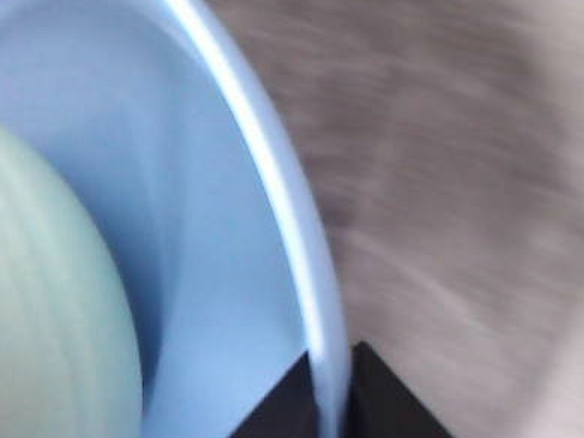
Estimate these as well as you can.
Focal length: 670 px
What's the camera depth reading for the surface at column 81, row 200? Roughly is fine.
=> 6 inches.
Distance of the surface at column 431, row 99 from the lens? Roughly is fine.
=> 6 inches.
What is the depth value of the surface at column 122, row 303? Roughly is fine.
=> 5 inches.
